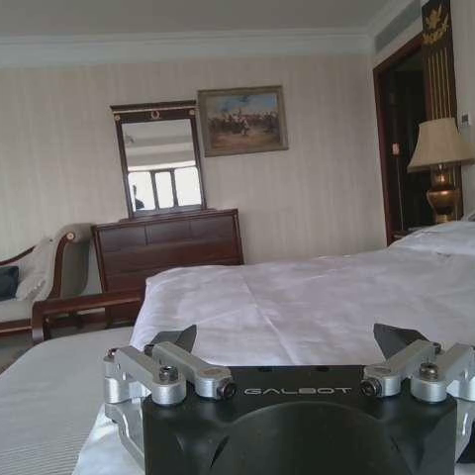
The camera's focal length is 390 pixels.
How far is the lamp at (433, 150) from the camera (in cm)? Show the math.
True size ~ 59.1 cm
Edge pixels: (420, 124), (459, 198)
Apparent size = sqrt((459 - 420)**2 + (198 - 124)**2) = 84 px
Distance from the camera = focal length * true size / apparent size = 390 * 59.1 / 84 = 274.4 cm
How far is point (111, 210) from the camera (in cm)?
350.7
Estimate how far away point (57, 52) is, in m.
3.316
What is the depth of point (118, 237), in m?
3.071
